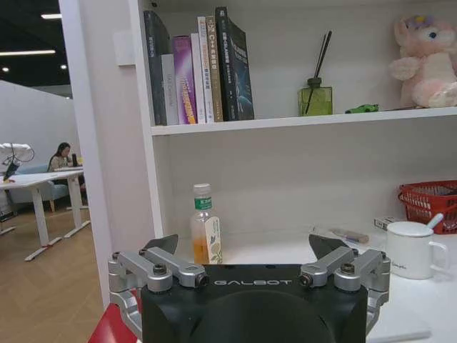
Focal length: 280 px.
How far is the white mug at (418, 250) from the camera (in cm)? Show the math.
Actual size ≈ 11.4 cm
Edge pixels: (418, 223), (418, 279)
Apparent size = 279 - 223 = 56 px
Distance from the camera = focal length × actual size / apparent size = 280 × 11.4 / 56 = 57.0 cm
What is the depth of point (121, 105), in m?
0.83
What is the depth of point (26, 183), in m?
2.48
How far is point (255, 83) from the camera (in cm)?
83.4
